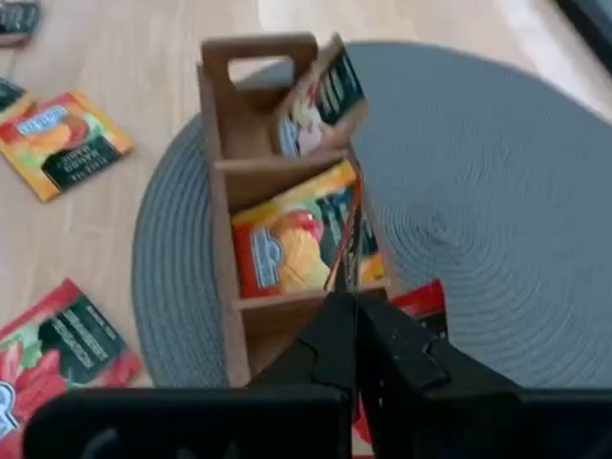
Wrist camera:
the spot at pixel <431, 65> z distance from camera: 0.351 m
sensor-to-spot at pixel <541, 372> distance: 0.218 m
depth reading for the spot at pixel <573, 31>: 0.399 m
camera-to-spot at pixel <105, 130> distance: 0.288 m
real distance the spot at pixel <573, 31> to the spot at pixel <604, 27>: 0.026 m
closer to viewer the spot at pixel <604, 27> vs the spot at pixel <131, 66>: the spot at pixel <131, 66>
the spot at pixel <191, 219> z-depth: 0.254 m
